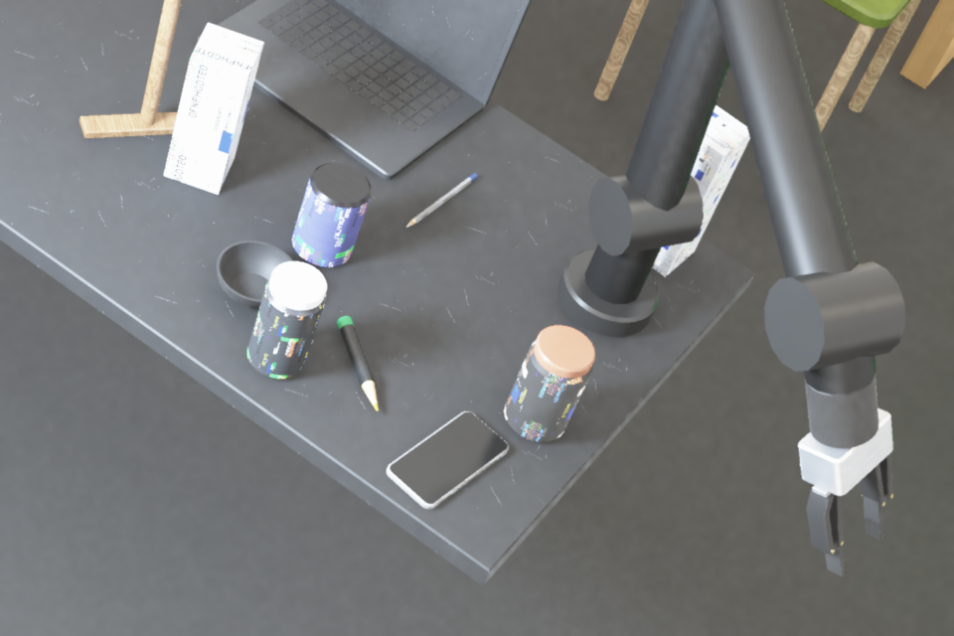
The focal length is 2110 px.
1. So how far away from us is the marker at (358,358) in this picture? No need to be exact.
242 centimeters
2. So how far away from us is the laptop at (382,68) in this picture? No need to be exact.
279 centimeters
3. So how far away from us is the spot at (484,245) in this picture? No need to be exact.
263 centimeters
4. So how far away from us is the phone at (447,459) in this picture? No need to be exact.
237 centimeters
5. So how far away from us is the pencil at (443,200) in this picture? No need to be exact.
265 centimeters
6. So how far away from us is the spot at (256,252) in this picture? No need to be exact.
248 centimeters
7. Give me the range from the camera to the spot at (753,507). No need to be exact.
332 centimeters
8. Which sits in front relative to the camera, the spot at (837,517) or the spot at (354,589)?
the spot at (837,517)
